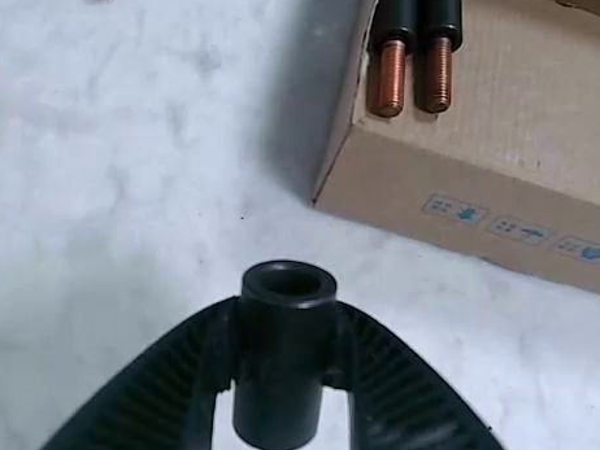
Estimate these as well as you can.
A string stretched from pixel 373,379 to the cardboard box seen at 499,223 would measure 10 cm.
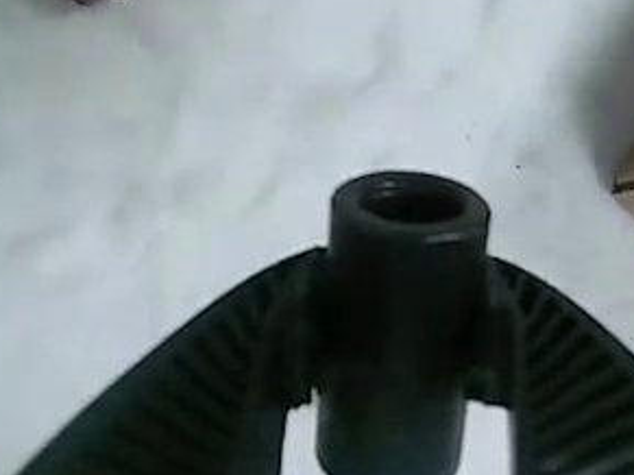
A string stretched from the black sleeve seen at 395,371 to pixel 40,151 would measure 12 cm.
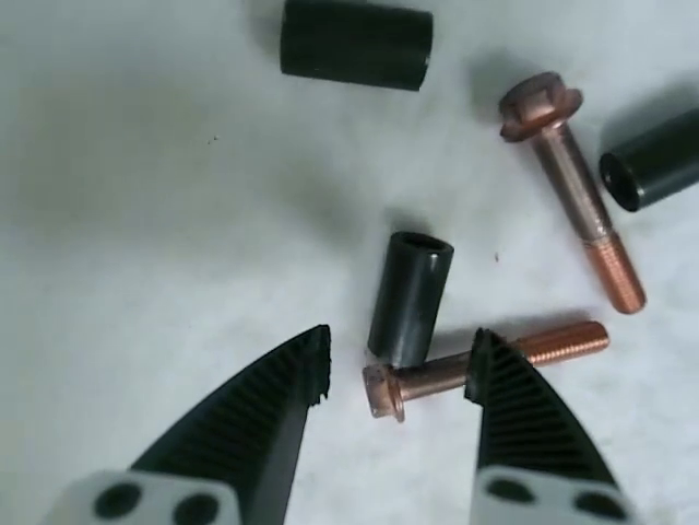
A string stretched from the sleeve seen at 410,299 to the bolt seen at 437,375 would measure 3 cm.
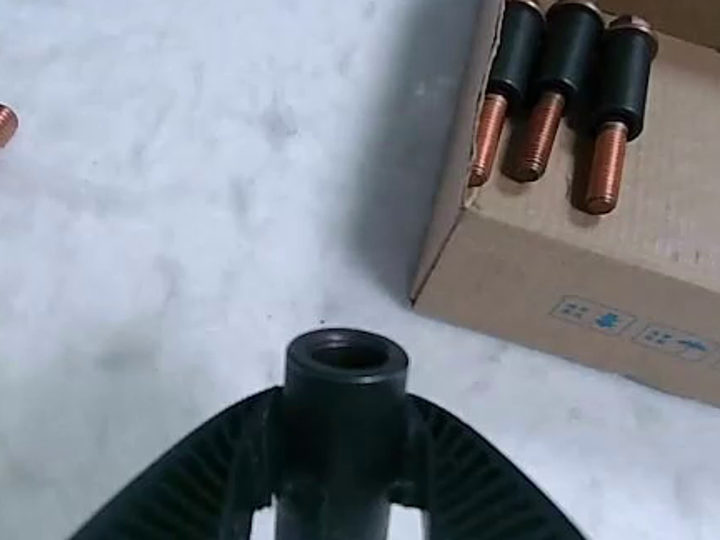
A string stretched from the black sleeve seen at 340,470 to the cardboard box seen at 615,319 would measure 10 cm.
